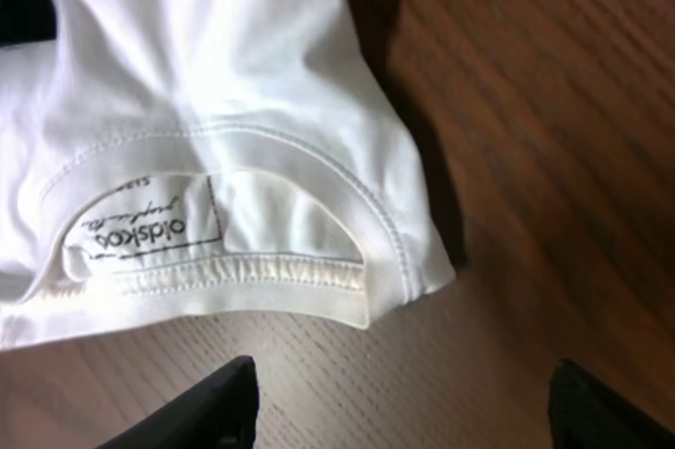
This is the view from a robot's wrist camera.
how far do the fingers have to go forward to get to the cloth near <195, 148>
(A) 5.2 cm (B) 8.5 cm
(B) 8.5 cm
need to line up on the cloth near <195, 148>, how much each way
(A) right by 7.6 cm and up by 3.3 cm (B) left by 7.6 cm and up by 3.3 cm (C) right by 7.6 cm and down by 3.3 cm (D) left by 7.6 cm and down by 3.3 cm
(B) left by 7.6 cm and up by 3.3 cm
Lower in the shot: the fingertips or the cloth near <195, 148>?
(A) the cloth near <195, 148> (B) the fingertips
(B) the fingertips
